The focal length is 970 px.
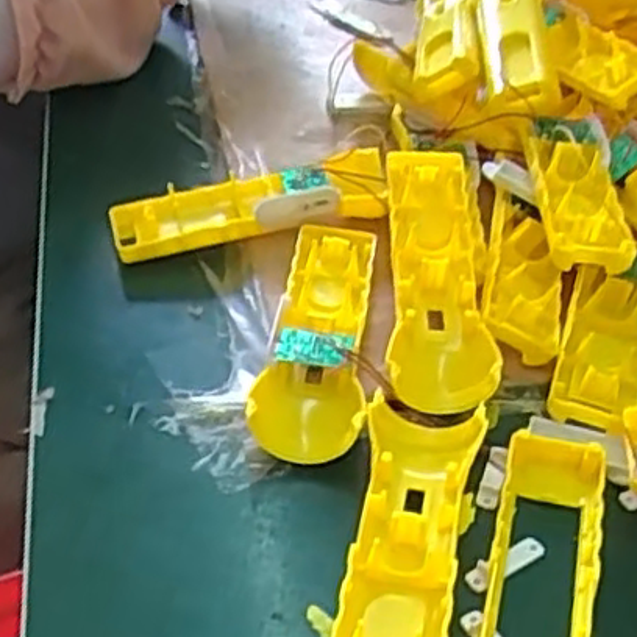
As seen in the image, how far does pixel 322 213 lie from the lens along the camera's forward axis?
0.568 meters

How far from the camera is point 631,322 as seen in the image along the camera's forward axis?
0.493 meters

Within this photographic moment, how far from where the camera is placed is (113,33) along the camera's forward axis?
28.26 inches

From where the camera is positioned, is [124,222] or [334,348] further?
[124,222]

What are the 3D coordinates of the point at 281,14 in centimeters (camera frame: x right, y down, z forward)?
(-3.1, -25.8, 85.3)

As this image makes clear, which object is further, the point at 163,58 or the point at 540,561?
the point at 163,58

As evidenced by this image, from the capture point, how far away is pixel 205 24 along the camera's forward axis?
0.821 m

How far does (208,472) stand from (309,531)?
58mm

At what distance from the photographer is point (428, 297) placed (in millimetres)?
489

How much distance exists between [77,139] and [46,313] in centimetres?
18.3

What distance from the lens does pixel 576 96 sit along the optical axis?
60.5cm

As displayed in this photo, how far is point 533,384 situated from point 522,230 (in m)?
0.099

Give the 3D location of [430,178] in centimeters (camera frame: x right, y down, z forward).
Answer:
(6.1, -7.6, 53.4)

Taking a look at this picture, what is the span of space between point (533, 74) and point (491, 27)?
0.108 meters

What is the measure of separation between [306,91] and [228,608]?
1.506ft

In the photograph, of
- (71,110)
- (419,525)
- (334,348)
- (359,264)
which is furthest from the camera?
(71,110)

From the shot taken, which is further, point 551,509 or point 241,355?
point 241,355

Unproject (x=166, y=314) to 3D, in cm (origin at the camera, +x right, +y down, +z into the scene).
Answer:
(-8.2, -0.2, 53.1)

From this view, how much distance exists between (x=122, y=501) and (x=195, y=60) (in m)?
0.469

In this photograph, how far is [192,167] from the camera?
653mm

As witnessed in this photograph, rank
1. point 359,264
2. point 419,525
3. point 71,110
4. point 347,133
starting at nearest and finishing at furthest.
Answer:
1. point 419,525
2. point 359,264
3. point 347,133
4. point 71,110

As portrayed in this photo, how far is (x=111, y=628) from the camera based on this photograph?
1.230 ft

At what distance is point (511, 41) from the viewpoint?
1.992 ft
